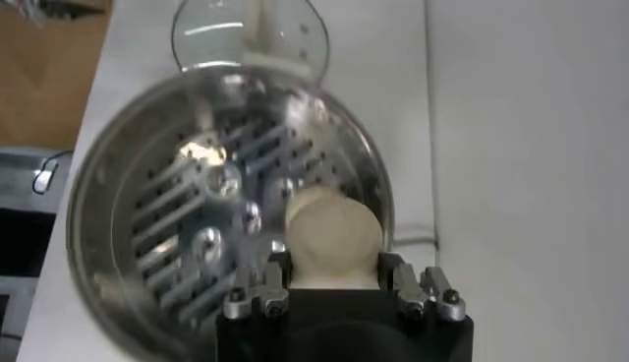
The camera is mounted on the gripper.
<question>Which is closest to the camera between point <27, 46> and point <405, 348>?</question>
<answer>point <405, 348></answer>
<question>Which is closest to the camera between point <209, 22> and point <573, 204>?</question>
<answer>point <573, 204></answer>
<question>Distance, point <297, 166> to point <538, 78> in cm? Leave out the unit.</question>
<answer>31.4</answer>
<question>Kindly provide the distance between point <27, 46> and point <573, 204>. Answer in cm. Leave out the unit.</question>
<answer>178.2</answer>
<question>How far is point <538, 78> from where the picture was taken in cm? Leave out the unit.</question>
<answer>39.0</answer>
